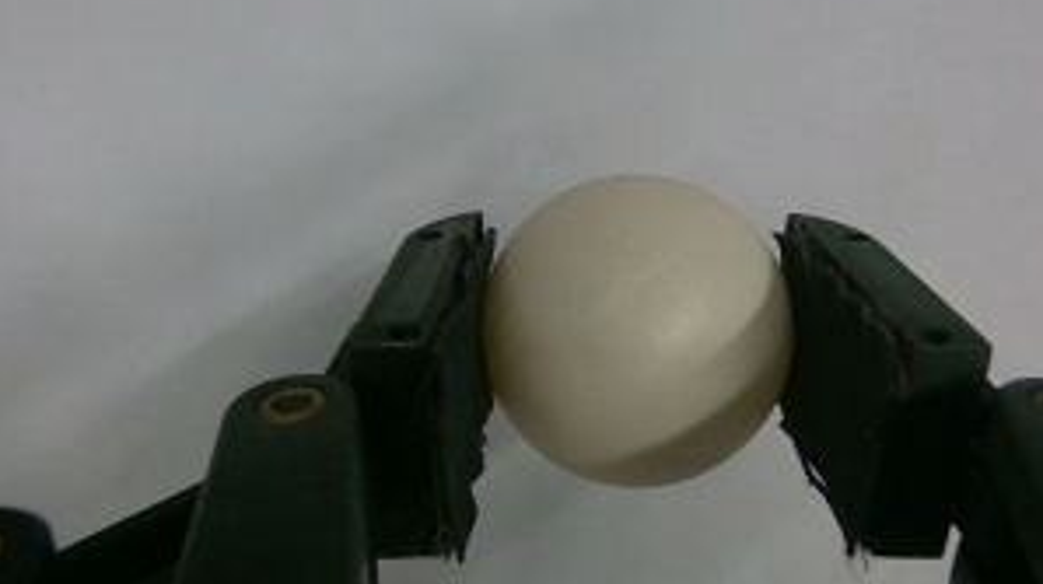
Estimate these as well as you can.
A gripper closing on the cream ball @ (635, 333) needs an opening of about 1.3 inches.
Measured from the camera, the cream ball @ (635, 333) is 3.0 inches away.
